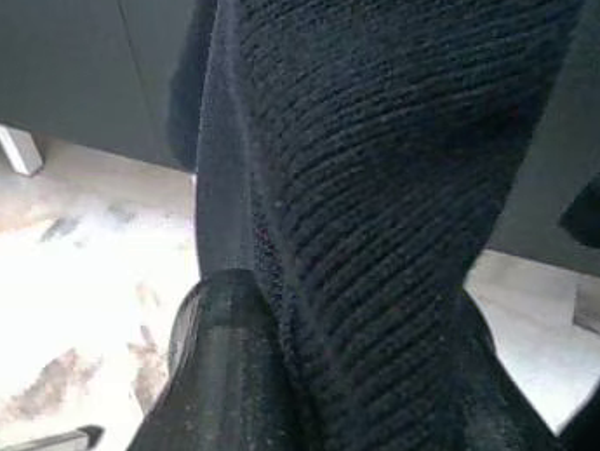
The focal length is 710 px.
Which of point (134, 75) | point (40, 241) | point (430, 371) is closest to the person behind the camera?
point (430, 371)

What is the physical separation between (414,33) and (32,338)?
0.978 metres

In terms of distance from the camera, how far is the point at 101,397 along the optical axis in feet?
2.873

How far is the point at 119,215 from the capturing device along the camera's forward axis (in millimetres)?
1093

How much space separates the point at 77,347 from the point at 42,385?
0.067 meters

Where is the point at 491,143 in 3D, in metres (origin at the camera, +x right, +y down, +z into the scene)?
(0.017, -0.007, 0.063)

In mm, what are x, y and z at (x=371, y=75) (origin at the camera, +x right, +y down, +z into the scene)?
(6, -13, 61)

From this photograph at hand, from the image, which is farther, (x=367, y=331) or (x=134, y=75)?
(x=134, y=75)

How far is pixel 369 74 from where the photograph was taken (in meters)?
0.061

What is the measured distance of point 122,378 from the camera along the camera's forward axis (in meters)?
0.893

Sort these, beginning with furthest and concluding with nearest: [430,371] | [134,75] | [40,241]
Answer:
[40,241], [134,75], [430,371]

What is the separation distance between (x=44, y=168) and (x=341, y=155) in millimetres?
1214

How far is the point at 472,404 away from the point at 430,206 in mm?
18

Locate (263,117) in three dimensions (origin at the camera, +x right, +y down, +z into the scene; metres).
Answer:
(-0.003, -0.010, 0.066)

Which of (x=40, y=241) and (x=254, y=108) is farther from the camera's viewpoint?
(x=40, y=241)

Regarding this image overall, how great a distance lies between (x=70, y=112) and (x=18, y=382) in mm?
357

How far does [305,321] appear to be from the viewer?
62mm

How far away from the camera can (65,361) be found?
0.916 metres

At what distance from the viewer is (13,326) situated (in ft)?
3.160

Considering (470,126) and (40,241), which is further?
(40,241)

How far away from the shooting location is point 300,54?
6.4 cm

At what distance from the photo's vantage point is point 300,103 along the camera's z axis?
0.063 meters
